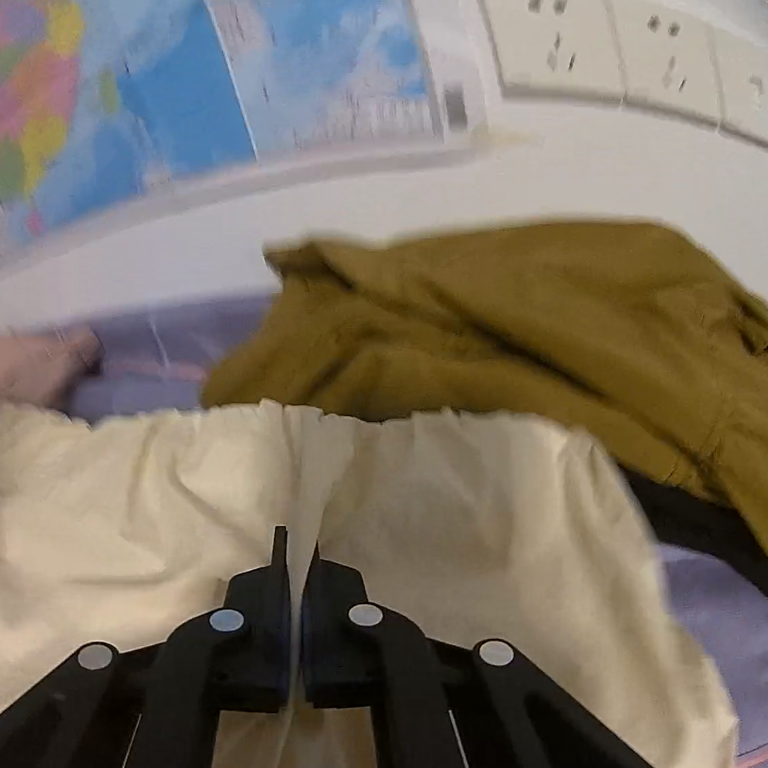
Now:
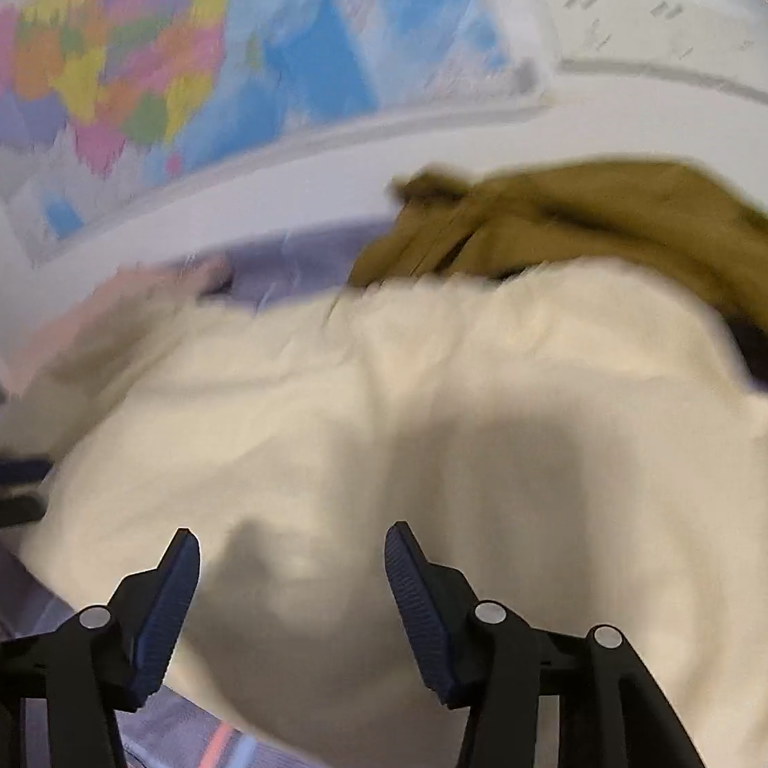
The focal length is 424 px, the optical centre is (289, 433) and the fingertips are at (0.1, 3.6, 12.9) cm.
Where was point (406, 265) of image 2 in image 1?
[270, 387]
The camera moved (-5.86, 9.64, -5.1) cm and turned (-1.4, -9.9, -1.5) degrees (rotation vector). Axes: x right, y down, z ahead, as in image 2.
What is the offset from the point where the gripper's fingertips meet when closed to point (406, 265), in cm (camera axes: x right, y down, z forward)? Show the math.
Match in image 1: (270, 387)
Lens distortion: too large to triangulate
Depth ~ 29.3 cm
Right of the camera ~ 8.9 cm
Down from the camera ~ -12.6 cm
From the fingertips = (right, down, depth) - fingertips = (8.9, -12.6, 29.3) - (0.1, 3.6, 12.9) = (8.8, -16.2, 16.4) cm
Between the fingers? no
